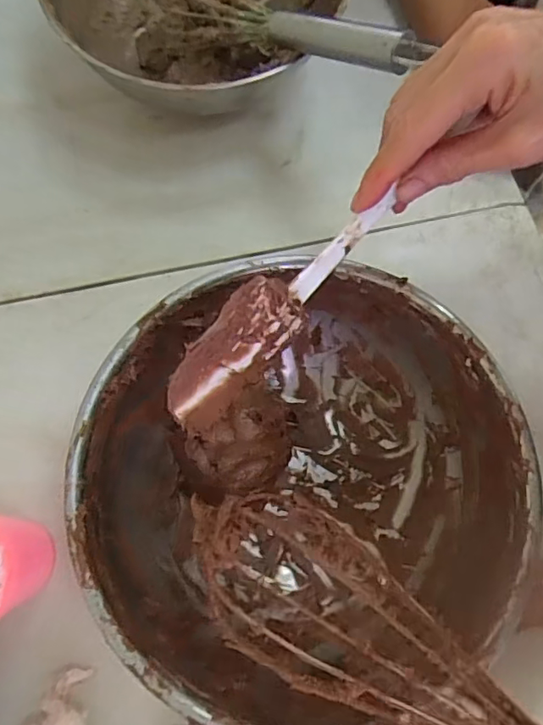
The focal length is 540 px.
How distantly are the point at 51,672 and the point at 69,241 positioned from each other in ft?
1.007

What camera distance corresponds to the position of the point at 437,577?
1.137 ft

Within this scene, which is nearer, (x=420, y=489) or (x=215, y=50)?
(x=420, y=489)

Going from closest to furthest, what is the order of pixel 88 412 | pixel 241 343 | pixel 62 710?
pixel 241 343 < pixel 88 412 < pixel 62 710

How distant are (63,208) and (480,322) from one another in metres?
0.356

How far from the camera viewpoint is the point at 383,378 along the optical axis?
15.35 inches

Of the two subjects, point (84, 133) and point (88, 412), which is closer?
point (88, 412)

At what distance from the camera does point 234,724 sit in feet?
0.882

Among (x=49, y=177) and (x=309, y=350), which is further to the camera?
(x=49, y=177)

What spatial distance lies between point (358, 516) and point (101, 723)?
206mm

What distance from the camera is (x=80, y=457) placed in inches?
11.69

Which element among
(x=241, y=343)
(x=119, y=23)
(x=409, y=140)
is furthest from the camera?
(x=119, y=23)

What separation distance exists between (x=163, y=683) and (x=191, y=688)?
0.015 meters

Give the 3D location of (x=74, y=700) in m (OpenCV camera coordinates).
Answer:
(-0.122, 0.208, 0.347)

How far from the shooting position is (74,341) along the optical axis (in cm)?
40.8

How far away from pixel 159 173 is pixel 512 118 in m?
0.323

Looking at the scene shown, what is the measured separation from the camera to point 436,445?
0.372 metres

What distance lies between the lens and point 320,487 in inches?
15.62

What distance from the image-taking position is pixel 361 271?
13.20 inches

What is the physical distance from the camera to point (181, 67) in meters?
0.466

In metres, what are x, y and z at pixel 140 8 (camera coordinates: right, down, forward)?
(-0.130, -0.352, 0.512)

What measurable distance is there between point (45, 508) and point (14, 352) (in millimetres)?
115

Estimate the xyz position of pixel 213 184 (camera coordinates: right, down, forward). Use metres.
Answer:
(-0.052, -0.157, 0.468)
